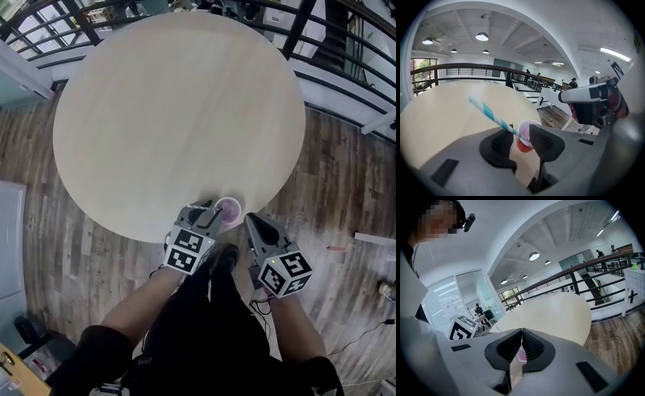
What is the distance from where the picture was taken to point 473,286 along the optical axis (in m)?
1.461

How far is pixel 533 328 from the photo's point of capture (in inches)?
13.38

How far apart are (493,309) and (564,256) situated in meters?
7.193

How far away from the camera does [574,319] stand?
21.5 cm

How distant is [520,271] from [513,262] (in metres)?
1.634

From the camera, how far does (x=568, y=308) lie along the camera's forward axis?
0.317 m

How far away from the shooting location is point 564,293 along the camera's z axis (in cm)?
58.3

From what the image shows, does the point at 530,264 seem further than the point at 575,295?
Yes

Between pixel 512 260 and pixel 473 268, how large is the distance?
2.958m

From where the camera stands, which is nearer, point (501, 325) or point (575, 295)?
point (575, 295)

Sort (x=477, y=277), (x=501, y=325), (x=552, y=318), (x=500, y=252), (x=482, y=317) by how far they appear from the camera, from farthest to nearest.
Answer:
(x=482, y=317) > (x=477, y=277) > (x=500, y=252) > (x=501, y=325) > (x=552, y=318)

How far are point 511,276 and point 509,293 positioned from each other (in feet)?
6.684

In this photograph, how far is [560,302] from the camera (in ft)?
1.458

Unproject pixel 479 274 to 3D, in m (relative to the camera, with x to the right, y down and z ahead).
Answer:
(-1.449, -0.815, 1.609)

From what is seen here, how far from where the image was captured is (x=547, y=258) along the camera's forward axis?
16.308 feet

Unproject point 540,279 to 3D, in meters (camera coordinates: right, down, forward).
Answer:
(2.097, -2.335, 6.433)

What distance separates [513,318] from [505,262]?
13.466 ft

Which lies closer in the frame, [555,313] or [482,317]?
[555,313]

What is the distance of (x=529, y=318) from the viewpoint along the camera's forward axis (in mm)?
478

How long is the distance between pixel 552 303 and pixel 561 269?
643.5 cm

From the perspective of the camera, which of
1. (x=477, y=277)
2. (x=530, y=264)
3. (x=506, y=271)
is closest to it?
(x=477, y=277)

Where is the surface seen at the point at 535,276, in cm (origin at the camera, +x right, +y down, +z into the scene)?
(159.7, -267.8, 663.0)

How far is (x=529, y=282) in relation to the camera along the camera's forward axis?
7.272m
